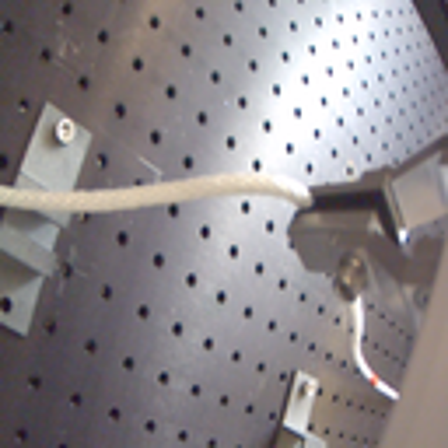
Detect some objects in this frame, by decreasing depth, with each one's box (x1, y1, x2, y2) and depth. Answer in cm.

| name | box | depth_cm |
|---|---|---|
| metal bracket | [273, 371, 326, 448] | 26.2 |
| metal bracket | [0, 105, 91, 336] | 17.5 |

